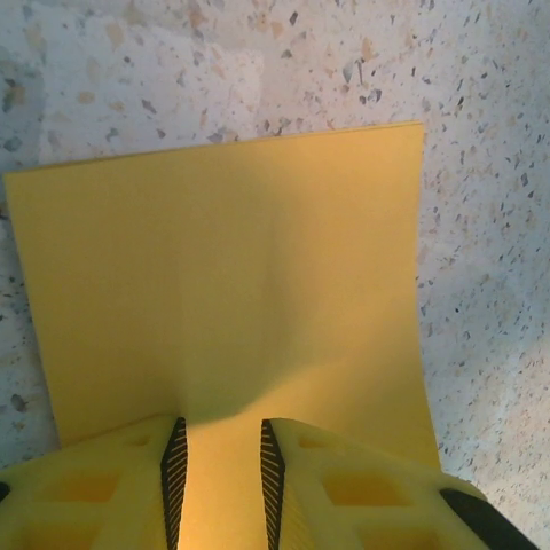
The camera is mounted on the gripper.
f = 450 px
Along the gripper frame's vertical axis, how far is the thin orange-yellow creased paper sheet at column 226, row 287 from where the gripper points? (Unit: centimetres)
Move the gripper 3.0 centimetres up.
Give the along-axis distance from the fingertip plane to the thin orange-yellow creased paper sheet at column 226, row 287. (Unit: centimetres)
1.2 centimetres or so.
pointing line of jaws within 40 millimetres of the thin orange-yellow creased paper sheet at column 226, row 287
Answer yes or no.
yes
